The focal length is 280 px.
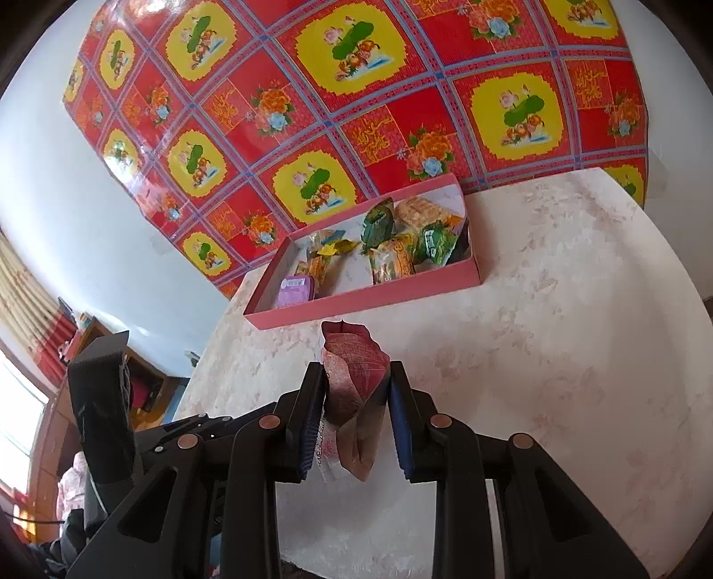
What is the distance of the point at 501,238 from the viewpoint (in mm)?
240

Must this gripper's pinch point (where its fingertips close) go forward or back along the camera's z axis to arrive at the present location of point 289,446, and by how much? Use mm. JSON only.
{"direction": "back", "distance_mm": 60}

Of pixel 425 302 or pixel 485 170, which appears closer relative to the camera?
pixel 425 302

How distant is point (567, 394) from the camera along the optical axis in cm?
12.5

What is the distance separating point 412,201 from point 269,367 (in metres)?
0.26

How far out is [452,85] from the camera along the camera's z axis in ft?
0.73

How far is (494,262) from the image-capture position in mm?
227

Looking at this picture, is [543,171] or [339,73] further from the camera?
[543,171]

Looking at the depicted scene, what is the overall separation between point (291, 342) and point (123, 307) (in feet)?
3.62

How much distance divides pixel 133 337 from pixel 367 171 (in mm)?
1546

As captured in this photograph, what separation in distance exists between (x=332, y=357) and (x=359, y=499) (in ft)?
0.39

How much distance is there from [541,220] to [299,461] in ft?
0.93

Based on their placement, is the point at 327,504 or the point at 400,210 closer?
the point at 327,504

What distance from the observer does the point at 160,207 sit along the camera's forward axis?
425 millimetres

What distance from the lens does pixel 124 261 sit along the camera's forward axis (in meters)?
0.60

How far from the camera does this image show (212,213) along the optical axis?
0.42 meters

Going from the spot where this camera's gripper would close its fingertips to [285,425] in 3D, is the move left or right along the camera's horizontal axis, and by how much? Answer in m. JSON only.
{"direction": "left", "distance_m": 0.023}

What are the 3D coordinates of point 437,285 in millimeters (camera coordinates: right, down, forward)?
(68, -11, 228)

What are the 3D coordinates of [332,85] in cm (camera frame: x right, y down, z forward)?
(-2.9, -25.0, 25.0)

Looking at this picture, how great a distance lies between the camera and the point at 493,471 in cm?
6.0

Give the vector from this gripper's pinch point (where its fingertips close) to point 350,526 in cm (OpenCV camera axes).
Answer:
(-0.6, 11.8, 0.8)

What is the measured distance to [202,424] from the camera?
17.1cm

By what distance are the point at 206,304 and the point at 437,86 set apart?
726mm

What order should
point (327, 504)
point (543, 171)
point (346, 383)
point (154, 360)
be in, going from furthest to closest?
point (154, 360), point (543, 171), point (327, 504), point (346, 383)

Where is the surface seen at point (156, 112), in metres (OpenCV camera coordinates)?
(-0.320, -0.295, 0.269)

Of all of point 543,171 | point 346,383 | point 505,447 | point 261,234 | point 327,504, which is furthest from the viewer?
point 261,234

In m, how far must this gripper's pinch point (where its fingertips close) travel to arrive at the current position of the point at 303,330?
0.18
